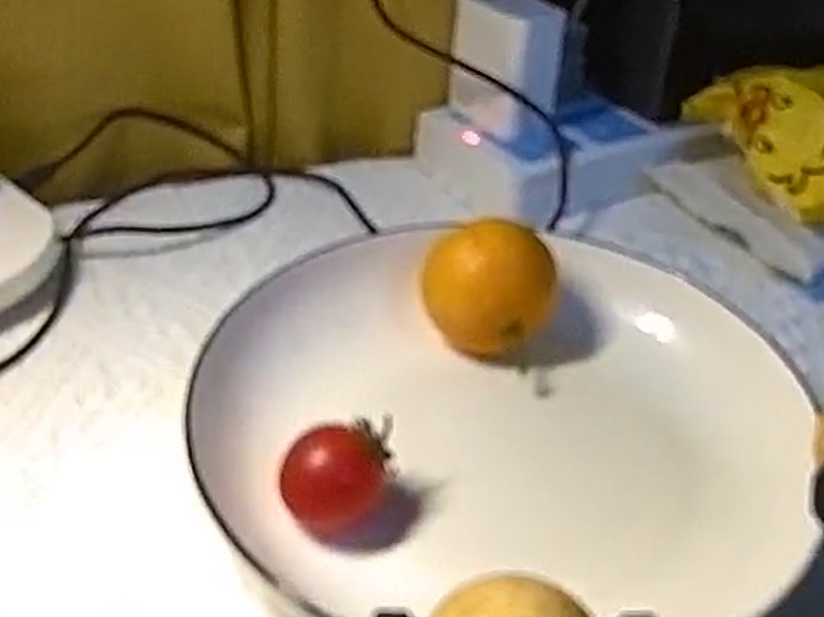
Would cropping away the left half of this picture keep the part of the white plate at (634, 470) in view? yes
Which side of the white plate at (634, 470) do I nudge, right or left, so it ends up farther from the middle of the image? left
